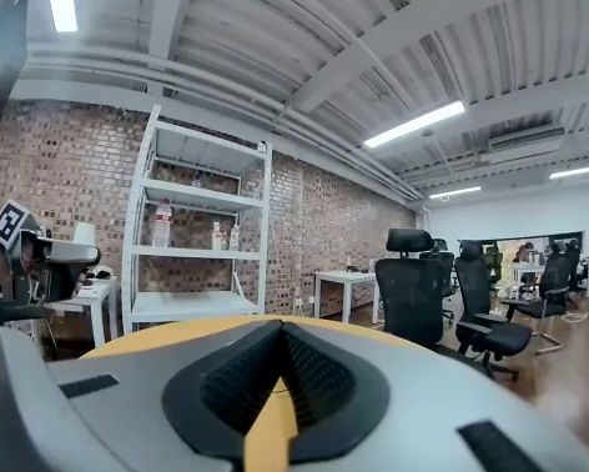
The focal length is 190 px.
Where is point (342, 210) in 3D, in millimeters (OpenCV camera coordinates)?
(756, -400, 2908)

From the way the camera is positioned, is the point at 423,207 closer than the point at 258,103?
No

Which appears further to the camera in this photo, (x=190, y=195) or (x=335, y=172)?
(x=335, y=172)

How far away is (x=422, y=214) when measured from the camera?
4.54 meters

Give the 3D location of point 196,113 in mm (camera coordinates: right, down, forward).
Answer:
(-1030, -1296, 1630)

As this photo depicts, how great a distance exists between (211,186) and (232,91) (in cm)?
104.8

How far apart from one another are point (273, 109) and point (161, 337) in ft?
7.31

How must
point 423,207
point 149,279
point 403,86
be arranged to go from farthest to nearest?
1. point 423,207
2. point 403,86
3. point 149,279

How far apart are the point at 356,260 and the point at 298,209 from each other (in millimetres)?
1387

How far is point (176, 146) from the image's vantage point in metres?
1.23

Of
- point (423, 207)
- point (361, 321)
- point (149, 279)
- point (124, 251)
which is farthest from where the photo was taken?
point (423, 207)

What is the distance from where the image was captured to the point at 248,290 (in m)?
1.94

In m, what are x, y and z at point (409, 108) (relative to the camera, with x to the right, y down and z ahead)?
(1.509, -1.637, 1.940)

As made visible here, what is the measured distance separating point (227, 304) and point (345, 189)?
97.27 inches

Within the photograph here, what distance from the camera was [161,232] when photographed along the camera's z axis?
1041 millimetres

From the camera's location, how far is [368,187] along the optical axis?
3393 millimetres

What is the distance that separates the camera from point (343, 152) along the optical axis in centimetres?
250.7

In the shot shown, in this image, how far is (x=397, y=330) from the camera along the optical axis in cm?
98.5

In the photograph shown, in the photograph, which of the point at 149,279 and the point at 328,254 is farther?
the point at 328,254

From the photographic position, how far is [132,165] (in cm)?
130.2

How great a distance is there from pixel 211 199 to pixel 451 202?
5.02 m

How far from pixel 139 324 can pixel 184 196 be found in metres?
1.16

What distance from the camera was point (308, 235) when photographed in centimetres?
245.4
